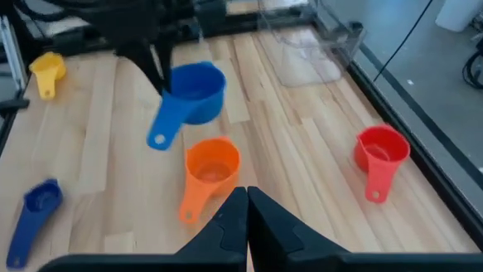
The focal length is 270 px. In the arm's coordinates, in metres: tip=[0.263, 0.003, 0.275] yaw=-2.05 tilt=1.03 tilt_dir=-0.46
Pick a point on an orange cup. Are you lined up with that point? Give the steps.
Orange cup: pixel (213, 156)
Spot straight below the gripper: below the picture
Gap right in the picture: about -0.037 m
Gap up in the picture: about 0.222 m
Picture right, in the arm's axes = (cos(yaw), sin(yaw)) = (cos(-2.05), sin(-2.05)) = (-0.461, -0.887)
Picture up, in the arm's axes = (-sin(yaw), cos(yaw)) = (0.887, -0.461)
Move = gap right * picture right + gap up * picture up = -0.037 * (-0.461, -0.887) + 0.222 * (0.887, -0.461) = (0.214, -0.070) m
Target = tip + move = (0.263, 0.003) + (0.214, -0.070) = (0.477, -0.067) m
Distance to move = sqrt(0.214^2 + (-0.070)^2) = 0.225 m
Lined up (within 0.02 m)? 0.225 >= 0.02, so no
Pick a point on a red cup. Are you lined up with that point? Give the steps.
Red cup: pixel (383, 145)
Spot straight below the gripper: below the picture
Gap right in the picture: about 0.258 m
Gap up in the picture: about 0.247 m
Picture right, in the arm's axes = (cos(yaw), sin(yaw)) = (cos(-2.05), sin(-2.05)) = (-0.461, -0.887)
Picture up, in the arm's axes = (-sin(yaw), cos(yaw)) = (0.887, -0.461)
Move = gap right * picture right + gap up * picture up = 0.258 * (-0.461, -0.887) + 0.247 * (0.887, -0.461) = (0.100, -0.343) m
Target = tip + move = (0.263, 0.003) + (0.100, -0.343) = (0.363, -0.340) m
Distance to move = sqrt(0.100^2 + (-0.343)^2) = 0.357 m
Lined up (within 0.02 m)? 0.357 >= 0.02, so no
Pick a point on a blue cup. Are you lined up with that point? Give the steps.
Blue cup: pixel (190, 106)
Spot straight below the gripper: below the picture
Gap right in the picture: about -0.052 m
Gap up in the picture: about 0.178 m
Picture right, in the arm's axes = (cos(yaw), sin(yaw)) = (cos(-2.05), sin(-2.05)) = (-0.461, -0.887)
Picture up, in the arm's axes = (-sin(yaw), cos(yaw)) = (0.887, -0.461)
Move = gap right * picture right + gap up * picture up = -0.052 * (-0.461, -0.887) + 0.178 * (0.887, -0.461) = (0.182, -0.036) m
Target = tip + move = (0.263, 0.003) + (0.182, -0.036) = (0.445, -0.033) m
Distance to move = sqrt(0.182^2 + (-0.036)^2) = 0.186 m
Lined up (within 0.02 m)? 0.186 >= 0.02, so no
